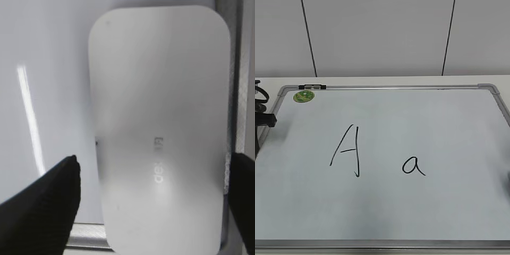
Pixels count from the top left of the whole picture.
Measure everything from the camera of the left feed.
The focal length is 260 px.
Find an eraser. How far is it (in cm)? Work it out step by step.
Location: (160, 122)
Opposite edges: (95, 130), (227, 130)
Apparent size = 227 - 95 = 132 px
Real size ~ 6.1 cm
Depth = focal length * real size / apparent size = 260 * 6.1 / 132 = 12.0 cm
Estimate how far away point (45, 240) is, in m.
0.085
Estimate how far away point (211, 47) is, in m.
0.109
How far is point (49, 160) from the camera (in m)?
0.165
